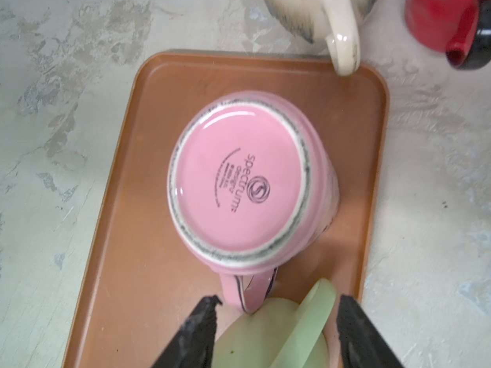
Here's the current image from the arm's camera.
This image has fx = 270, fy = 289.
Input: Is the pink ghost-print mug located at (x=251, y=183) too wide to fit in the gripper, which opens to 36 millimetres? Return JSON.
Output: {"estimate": true}
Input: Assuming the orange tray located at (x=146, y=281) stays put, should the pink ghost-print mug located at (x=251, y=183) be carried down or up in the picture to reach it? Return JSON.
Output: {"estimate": "down"}
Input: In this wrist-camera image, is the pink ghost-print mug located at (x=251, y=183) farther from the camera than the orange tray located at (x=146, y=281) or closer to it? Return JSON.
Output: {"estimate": "closer"}
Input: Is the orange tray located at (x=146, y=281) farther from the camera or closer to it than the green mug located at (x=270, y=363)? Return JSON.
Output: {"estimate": "farther"}
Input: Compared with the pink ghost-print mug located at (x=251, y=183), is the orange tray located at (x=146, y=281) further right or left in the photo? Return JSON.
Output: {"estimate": "left"}
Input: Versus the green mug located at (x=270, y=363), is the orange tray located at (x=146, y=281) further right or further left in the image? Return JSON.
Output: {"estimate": "left"}
